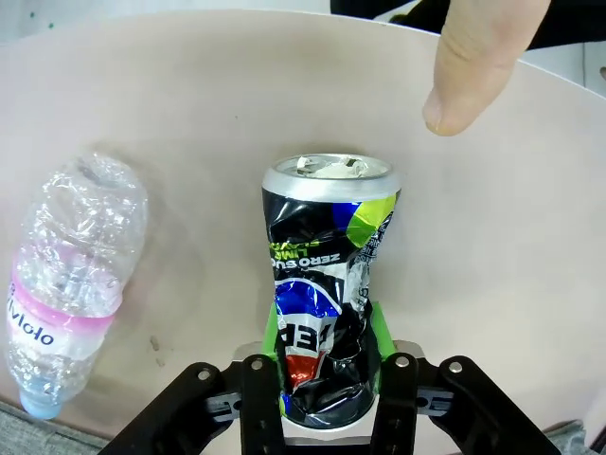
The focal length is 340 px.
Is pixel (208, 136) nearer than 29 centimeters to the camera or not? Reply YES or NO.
YES
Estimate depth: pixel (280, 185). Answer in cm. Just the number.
10.5
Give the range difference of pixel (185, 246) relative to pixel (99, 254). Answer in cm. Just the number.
3.9
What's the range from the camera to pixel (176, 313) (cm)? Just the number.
16.8
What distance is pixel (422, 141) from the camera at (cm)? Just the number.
14.7
